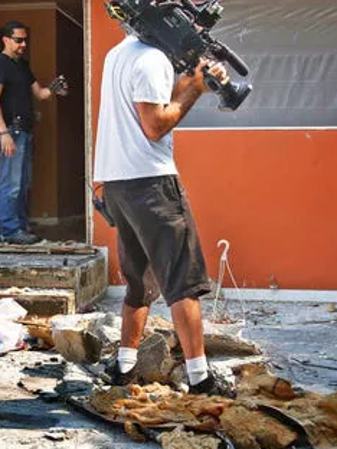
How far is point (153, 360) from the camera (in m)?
4.215
